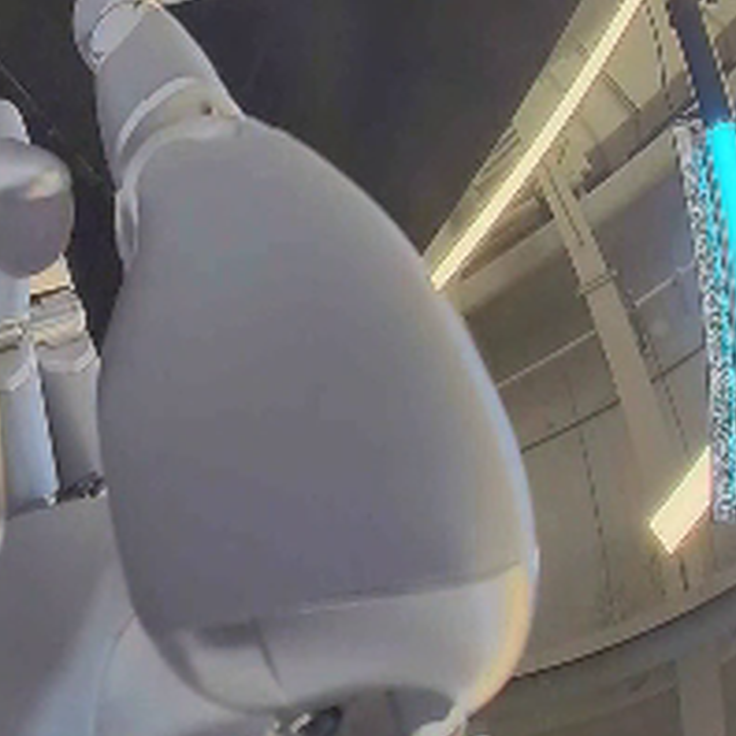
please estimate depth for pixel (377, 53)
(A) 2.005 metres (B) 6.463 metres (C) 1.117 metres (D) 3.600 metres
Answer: (C)
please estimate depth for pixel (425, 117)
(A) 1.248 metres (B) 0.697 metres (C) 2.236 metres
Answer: (A)
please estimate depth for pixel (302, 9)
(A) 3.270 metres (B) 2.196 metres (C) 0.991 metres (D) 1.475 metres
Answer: (C)
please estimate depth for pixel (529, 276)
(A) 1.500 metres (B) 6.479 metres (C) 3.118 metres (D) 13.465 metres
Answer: (C)
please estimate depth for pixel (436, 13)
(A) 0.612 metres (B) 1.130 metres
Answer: (B)
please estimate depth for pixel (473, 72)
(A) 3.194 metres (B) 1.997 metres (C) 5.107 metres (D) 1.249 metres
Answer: (D)
